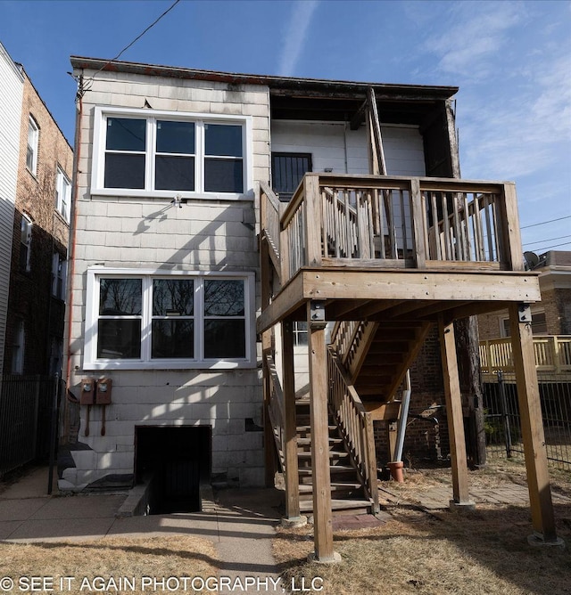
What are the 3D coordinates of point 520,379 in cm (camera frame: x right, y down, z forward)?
(267, 93, 564)

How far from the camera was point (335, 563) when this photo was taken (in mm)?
4777

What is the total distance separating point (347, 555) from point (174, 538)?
6.68 ft

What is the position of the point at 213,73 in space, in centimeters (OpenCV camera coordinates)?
(-145, -454, 1002)

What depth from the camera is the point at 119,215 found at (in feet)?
30.9

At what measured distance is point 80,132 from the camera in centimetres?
948

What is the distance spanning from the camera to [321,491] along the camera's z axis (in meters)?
4.96

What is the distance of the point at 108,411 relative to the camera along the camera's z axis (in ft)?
28.6

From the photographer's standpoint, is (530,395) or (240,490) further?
(240,490)

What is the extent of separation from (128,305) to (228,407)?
268 centimetres

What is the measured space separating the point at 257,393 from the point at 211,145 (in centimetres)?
505

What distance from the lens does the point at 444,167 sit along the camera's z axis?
10.9m

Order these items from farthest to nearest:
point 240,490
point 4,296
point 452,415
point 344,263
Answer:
1. point 4,296
2. point 240,490
3. point 452,415
4. point 344,263

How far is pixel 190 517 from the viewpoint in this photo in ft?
22.3

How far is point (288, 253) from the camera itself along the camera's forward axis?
6590 millimetres

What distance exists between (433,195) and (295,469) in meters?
3.83

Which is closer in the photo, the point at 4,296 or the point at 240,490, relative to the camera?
the point at 240,490

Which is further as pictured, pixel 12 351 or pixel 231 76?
pixel 12 351

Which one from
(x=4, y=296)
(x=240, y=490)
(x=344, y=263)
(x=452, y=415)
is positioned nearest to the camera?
(x=344, y=263)

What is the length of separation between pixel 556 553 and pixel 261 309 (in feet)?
19.0

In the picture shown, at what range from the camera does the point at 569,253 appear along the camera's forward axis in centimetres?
2309

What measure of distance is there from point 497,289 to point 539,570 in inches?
111

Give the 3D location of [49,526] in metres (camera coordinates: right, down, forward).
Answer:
(-3.05, 2.97, 6.41)
